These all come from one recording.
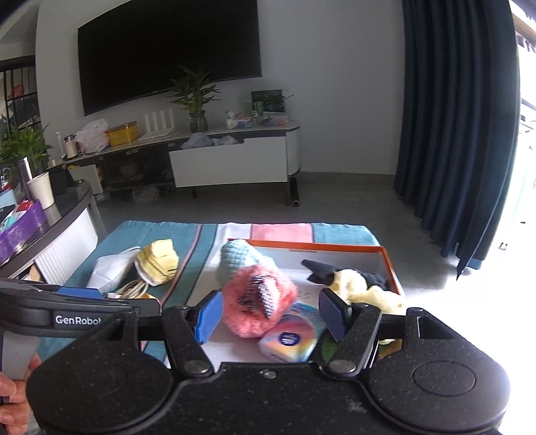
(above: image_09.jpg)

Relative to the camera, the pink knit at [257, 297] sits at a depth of 0.234 metres.
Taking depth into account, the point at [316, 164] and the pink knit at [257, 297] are 1.480 metres apart.
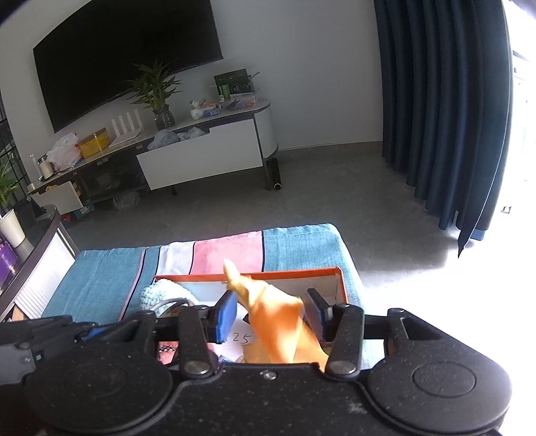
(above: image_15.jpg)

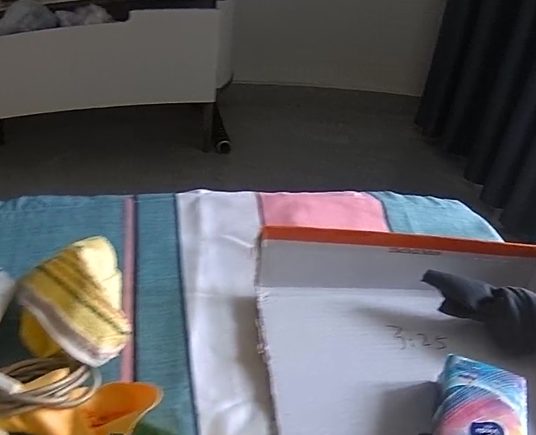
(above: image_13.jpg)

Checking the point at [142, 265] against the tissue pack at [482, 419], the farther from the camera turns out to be the point at [142, 265].
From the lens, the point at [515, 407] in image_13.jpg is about 0.208 metres away.
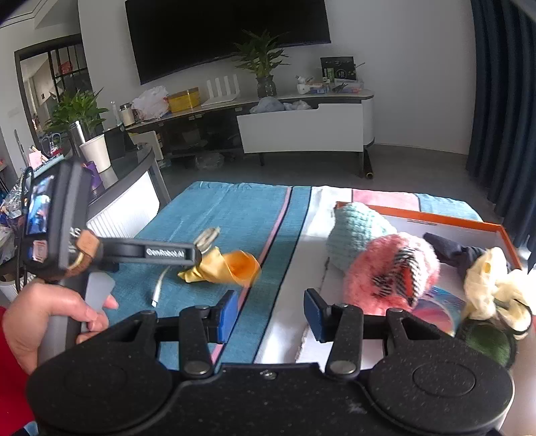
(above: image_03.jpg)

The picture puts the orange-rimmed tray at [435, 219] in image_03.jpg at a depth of 0.244 metres.
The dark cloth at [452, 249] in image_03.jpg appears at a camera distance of 0.215 metres.
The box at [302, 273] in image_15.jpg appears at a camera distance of 0.258 metres.
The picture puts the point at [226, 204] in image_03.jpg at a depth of 0.422 metres.
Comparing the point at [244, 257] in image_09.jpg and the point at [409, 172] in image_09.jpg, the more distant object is the point at [409, 172] in image_09.jpg.
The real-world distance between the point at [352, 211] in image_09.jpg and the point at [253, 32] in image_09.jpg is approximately 1.187 metres.
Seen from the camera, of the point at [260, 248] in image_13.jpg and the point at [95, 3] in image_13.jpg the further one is the point at [95, 3] in image_13.jpg.
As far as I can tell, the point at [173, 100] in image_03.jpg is 1.366 metres from the camera.
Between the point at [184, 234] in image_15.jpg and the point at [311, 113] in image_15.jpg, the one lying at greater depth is the point at [311, 113] in image_15.jpg.
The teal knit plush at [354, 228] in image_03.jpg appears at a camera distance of 0.221 metres.
